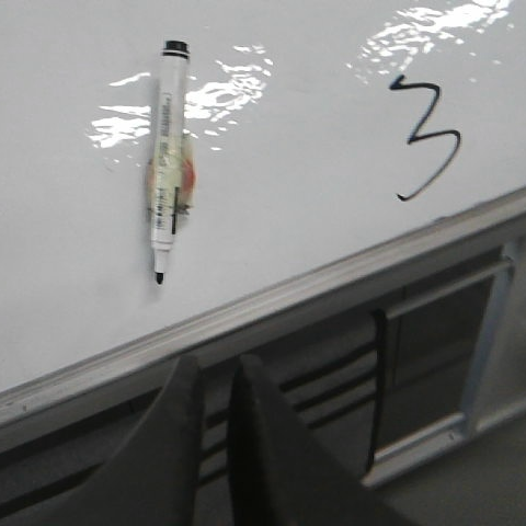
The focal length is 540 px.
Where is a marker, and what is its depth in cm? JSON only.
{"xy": [174, 57], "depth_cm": 29.6}
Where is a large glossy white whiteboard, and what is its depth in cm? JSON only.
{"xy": [9, 139], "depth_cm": 30.2}
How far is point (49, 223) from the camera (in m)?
0.31
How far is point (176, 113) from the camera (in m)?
0.30
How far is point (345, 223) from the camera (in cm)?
36.2
